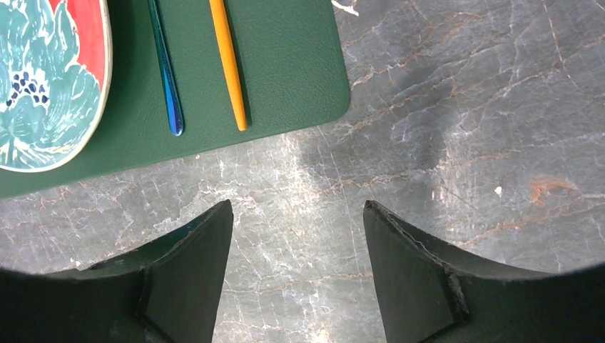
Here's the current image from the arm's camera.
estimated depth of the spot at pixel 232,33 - 187mm
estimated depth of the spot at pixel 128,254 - 85mm
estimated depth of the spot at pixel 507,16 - 146mm
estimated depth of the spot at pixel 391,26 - 162mm
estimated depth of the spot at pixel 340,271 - 207mm
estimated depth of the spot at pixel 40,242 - 301mm
